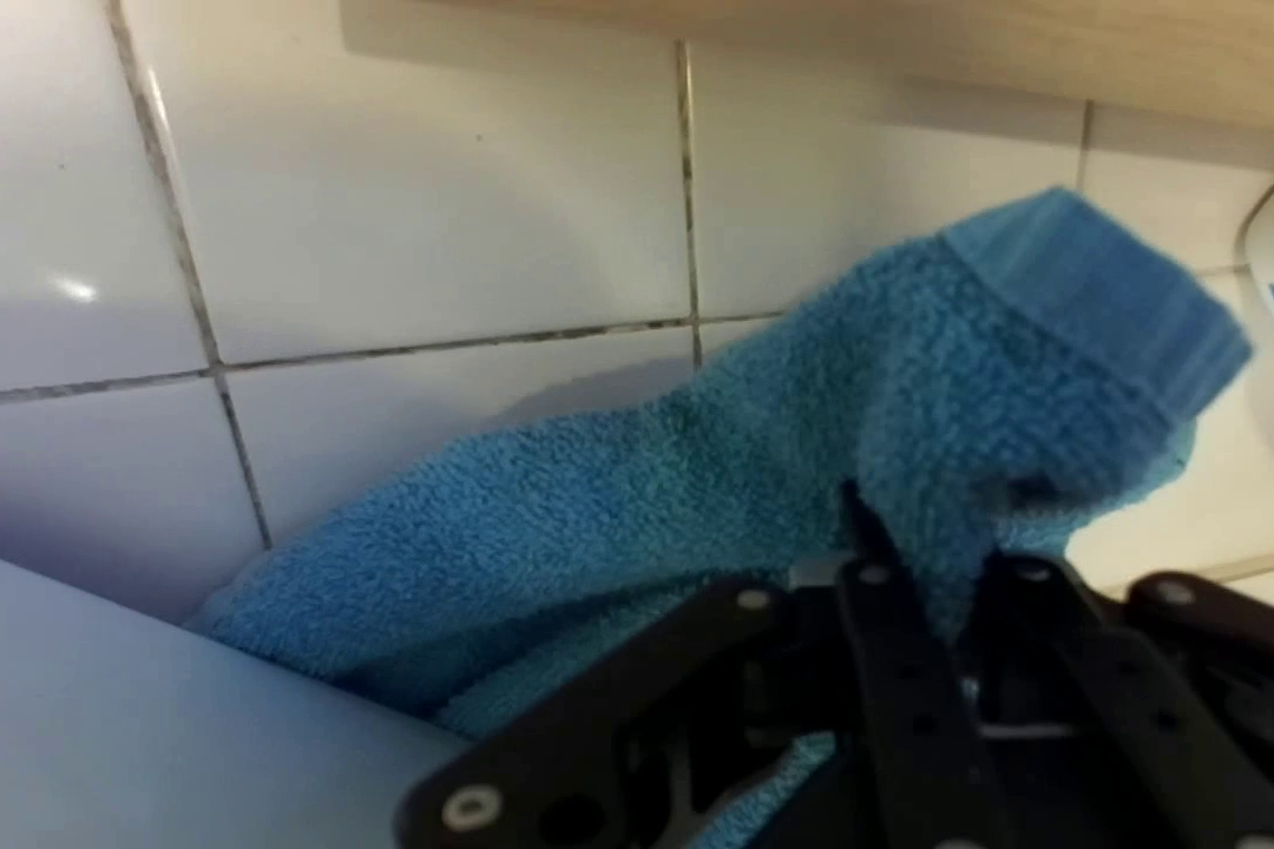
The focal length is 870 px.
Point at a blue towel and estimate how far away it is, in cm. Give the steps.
Location: (649, 495)
Edges: (359, 694), (1225, 307)
Span in pixels = sqrt((1225 - 359)^2 + (694 - 307)^2) = 949 px
Real span ≈ 20.8 cm
Depth = focal length * real span / span in pixels = 870 * 20.8 / 949 = 19.1 cm
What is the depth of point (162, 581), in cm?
21.4
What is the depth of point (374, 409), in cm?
21.3
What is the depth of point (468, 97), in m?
0.19
